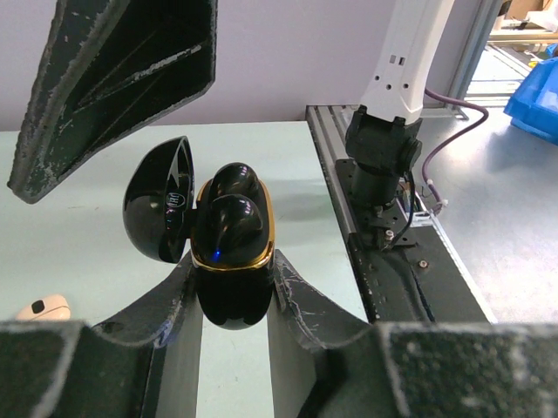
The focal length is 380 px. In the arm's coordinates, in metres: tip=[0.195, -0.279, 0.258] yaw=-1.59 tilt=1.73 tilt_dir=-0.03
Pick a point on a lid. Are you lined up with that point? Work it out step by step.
Lid: at (159, 196)
Going straight down, the gripper lands at: (238, 257)
Error right in the picture: about -0.017 m
Error up in the picture: about -0.026 m, after correcting for the viewing angle (in raw pixels, the point is above the landing spot)
Picture right, in the arm's axes = (cos(yaw), sin(yaw)) = (cos(-1.59), sin(-1.59)) = (-0.019, -1.000)
Picture up, in the arm's axes = (-sin(yaw), cos(yaw)) = (1.000, -0.019)
Move = error right * picture right + error up * picture up = -0.017 * (-0.019, -1.000) + (-0.026) * (1.000, -0.019) = (-0.026, 0.017) m
New position = tip + move = (0.195, -0.279) + (-0.026, 0.017) = (0.169, -0.262) m
Length of the move = sqrt((-0.026)^2 + 0.017^2) = 0.031 m
Lined up (within 0.02 m)? 0.031 >= 0.02, so no
